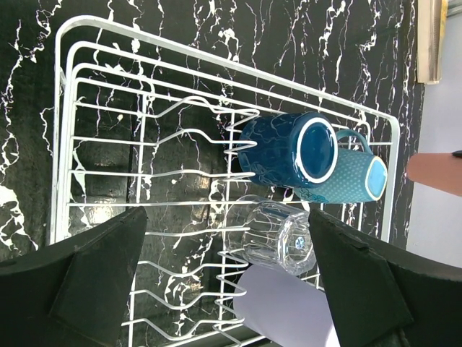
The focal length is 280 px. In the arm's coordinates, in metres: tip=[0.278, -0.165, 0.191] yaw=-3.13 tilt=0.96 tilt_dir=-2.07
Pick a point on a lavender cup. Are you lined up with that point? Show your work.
Lavender cup: at (281, 307)
Where the gripper would land if it went straight down: (130, 183)
Offset right in the image ≈ 0.128 m
Offset up in the image ≈ -0.131 m
Image right, in the arm's axes = (cos(yaw), sin(yaw)) = (cos(-3.13), sin(-3.13)) = (-1.000, -0.012)
Image up, in the arm's axes = (-sin(yaw), cos(yaw)) = (0.012, -1.000)
Move = offset right × image right + offset up × image up = 0.128 × (-1.000, -0.012) + (-0.131) × (0.012, -1.000) = (-0.130, 0.129) m
Target = tip + move = (0.278, -0.165) + (-0.130, 0.129) = (0.148, -0.036) m
Length of the move = √((-0.130)² + 0.129²) = 0.183 m
Lined up (within 0.02 m)? 0.183 ≥ 0.02, so no
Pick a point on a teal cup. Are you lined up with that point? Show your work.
Teal cup: at (354, 177)
Where the gripper would land if it went straight down: (130, 183)
Offset right in the image ≈ 0.230 m
Offset up in the image ≈ 0.006 m
Image right, in the arm's axes = (cos(yaw), sin(yaw)) = (cos(-3.13), sin(-3.13)) = (-1.000, -0.012)
Image up, in the arm's axes = (-sin(yaw), cos(yaw)) = (0.012, -1.000)
Move = offset right × image right + offset up × image up = 0.230 × (-1.000, -0.012) + 0.006 × (0.012, -1.000) = (-0.230, -0.009) m
Target = tip + move = (0.278, -0.165) + (-0.230, -0.009) = (0.048, -0.174) m
Length of the move = √((-0.230)² + (-0.009)²) = 0.230 m
Lined up (within 0.02 m)? 0.230 ≥ 0.02, so no
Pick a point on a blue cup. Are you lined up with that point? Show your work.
Blue cup: at (285, 148)
Where the gripper would land if it went straight down: (130, 183)
Offset right in the image ≈ 0.128 m
Offset up in the image ≈ 0.038 m
Image right, in the arm's axes = (cos(yaw), sin(yaw)) = (cos(-3.13), sin(-3.13)) = (-1.000, -0.012)
Image up, in the arm's axes = (-sin(yaw), cos(yaw)) = (0.012, -1.000)
Move = offset right × image right + offset up × image up = 0.128 × (-1.000, -0.012) + 0.038 × (0.012, -1.000) = (-0.128, -0.040) m
Target = tip + move = (0.278, -0.165) + (-0.128, -0.040) = (0.150, -0.205) m
Length of the move = √((-0.128)² + (-0.040)²) = 0.134 m
Lined up (within 0.02 m)? 0.134 ≥ 0.02, so no
